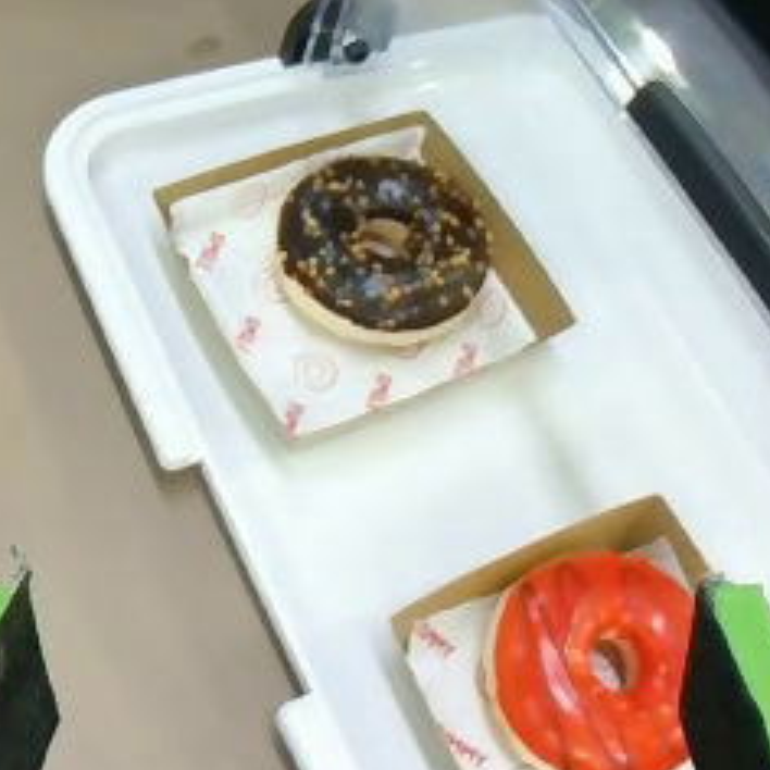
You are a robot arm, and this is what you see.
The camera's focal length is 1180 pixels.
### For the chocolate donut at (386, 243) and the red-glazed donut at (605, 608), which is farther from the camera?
The chocolate donut

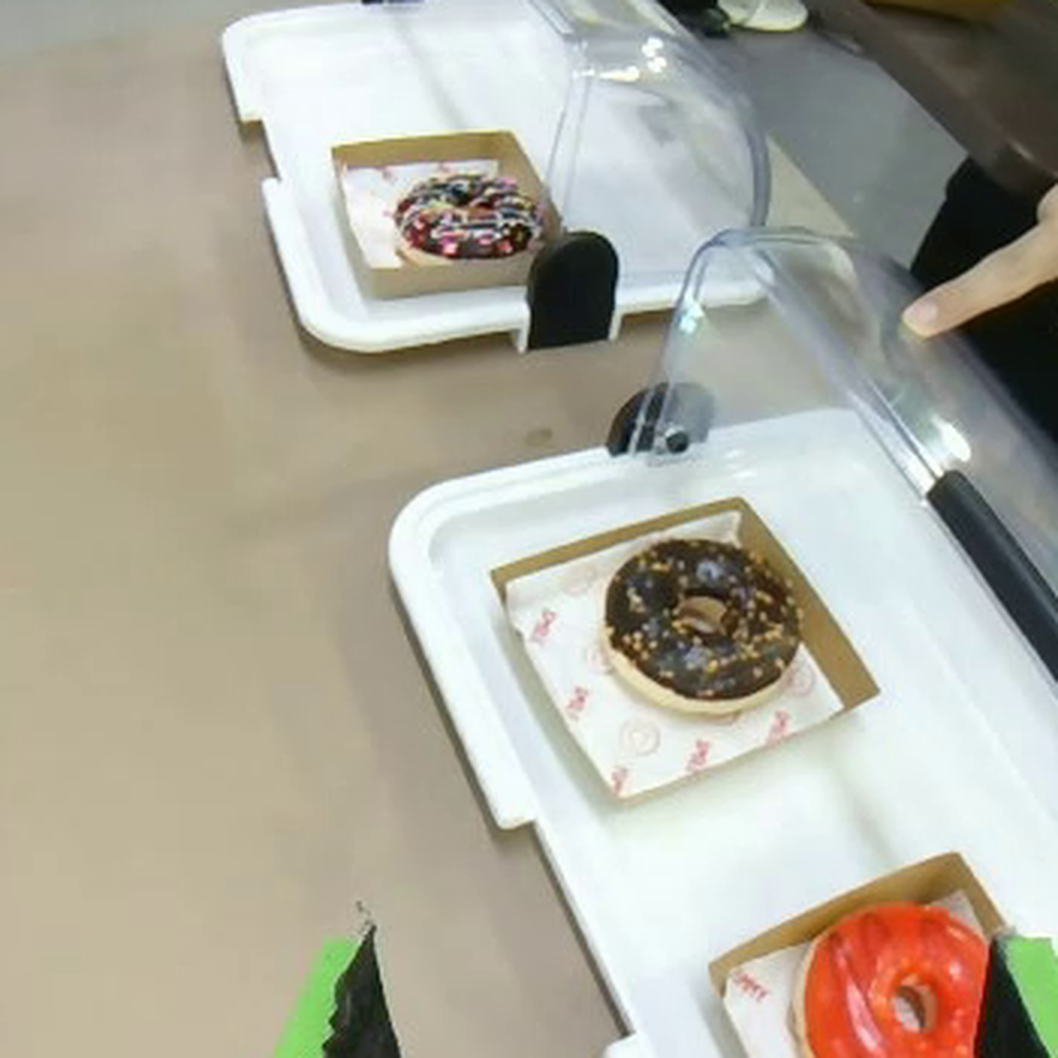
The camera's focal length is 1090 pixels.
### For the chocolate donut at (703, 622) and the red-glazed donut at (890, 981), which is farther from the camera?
The chocolate donut

